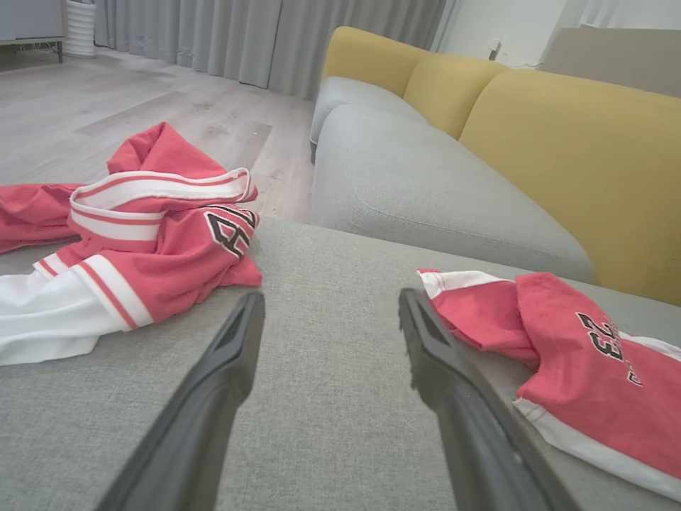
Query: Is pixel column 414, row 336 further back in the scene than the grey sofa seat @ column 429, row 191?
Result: No
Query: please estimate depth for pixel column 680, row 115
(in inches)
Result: Roughly 28.2 in from the viewpoint.
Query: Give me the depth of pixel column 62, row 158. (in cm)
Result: I'd estimate 117.9 cm.
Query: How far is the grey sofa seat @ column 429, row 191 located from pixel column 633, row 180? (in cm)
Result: 45.2 cm
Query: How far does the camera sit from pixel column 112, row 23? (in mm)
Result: It's 3109 mm away.
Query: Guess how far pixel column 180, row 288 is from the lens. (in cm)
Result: Close to 22.4 cm.
